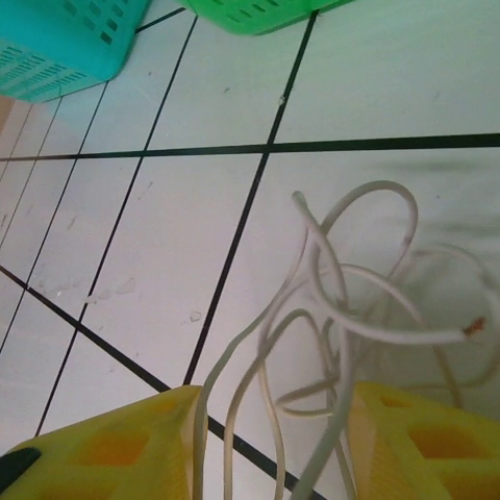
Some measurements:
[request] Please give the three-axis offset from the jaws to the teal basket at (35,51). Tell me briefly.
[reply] Move the gripper 14.7 cm left, 7.2 cm up and 21.7 cm forward.
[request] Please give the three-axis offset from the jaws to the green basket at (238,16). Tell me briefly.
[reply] Move the gripper 1.4 cm left, 8.5 cm up and 12.3 cm forward.
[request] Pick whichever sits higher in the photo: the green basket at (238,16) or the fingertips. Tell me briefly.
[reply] The green basket at (238,16) is higher in the photo.
